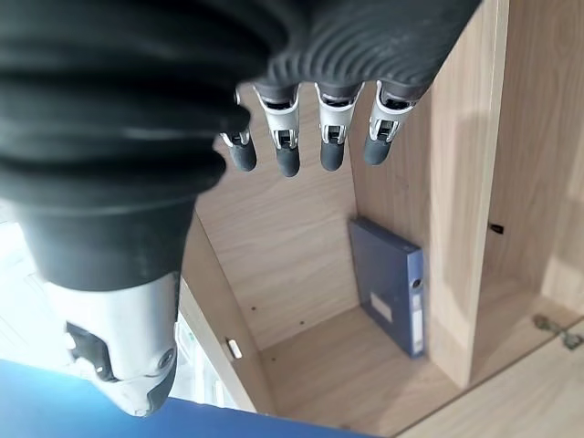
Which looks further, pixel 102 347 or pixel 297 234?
pixel 297 234

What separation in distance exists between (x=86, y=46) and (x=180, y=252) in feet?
0.14

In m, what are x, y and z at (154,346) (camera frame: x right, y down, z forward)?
(-0.031, 0.028, 0.072)

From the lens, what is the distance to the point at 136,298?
0.06 m

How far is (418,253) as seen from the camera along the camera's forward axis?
1.772 ft

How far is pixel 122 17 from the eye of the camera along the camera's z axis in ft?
0.12

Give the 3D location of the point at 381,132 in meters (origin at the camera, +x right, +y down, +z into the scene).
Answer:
(0.058, -0.056, 0.161)

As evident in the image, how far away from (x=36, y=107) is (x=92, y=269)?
2.8cm

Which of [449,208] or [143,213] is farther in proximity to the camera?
[449,208]

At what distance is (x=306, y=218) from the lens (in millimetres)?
689

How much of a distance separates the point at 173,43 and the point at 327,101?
0.12 meters

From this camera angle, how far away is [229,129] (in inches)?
2.59

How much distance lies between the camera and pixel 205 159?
61mm

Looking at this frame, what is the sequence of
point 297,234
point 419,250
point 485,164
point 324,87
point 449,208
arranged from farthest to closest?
point 297,234 → point 419,250 → point 449,208 → point 485,164 → point 324,87

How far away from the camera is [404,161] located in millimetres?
511

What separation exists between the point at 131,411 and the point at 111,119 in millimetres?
82

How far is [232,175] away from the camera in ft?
1.94

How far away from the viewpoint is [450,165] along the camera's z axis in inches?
16.79

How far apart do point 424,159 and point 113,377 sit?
50.9cm

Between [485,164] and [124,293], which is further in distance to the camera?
[485,164]

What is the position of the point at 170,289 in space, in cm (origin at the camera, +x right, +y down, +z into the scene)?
(-2.7, 1.4, 7.1)

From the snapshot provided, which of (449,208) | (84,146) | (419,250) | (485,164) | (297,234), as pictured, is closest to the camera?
(84,146)
